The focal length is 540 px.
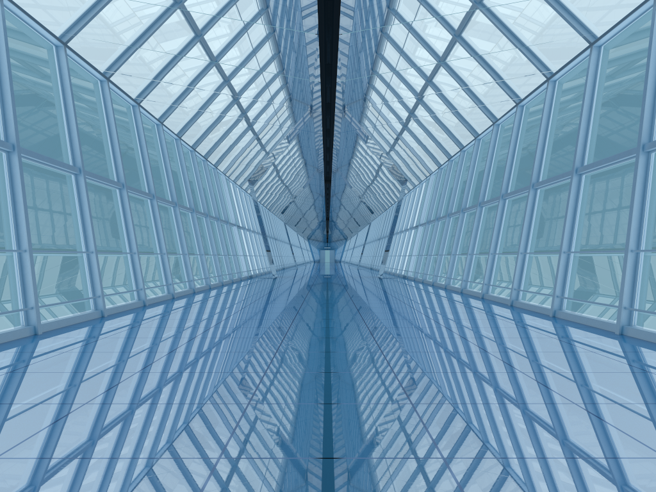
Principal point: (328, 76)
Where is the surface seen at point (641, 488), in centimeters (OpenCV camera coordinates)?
(123, 161, 212)

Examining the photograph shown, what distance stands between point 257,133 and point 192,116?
1700 mm

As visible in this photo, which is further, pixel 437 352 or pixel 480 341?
pixel 480 341

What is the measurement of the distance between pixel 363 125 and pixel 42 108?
3103 centimetres

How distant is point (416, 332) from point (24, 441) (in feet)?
15.9

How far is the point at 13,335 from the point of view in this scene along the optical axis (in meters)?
5.96

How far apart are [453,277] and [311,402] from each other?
25654 millimetres

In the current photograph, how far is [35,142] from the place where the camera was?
34.6 meters

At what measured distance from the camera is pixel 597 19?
839 cm

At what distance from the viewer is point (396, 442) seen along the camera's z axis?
8.71 feet

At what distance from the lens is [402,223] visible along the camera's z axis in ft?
81.0

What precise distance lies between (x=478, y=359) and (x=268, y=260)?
20575 mm

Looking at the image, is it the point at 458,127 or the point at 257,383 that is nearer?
the point at 257,383

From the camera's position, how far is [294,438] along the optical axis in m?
2.71

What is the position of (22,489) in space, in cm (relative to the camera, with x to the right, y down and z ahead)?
(-119, 161, 211)

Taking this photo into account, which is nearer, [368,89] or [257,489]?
[257,489]

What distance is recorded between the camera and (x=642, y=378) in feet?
13.3

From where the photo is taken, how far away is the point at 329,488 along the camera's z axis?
213 cm

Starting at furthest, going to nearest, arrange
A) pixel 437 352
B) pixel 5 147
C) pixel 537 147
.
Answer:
pixel 537 147 > pixel 5 147 > pixel 437 352

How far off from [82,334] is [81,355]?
152cm

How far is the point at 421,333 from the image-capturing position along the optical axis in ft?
21.2

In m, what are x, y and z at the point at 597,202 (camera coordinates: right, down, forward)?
(15.34, 7.16, 30.88)

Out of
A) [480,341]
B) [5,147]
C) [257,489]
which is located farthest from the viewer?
[5,147]
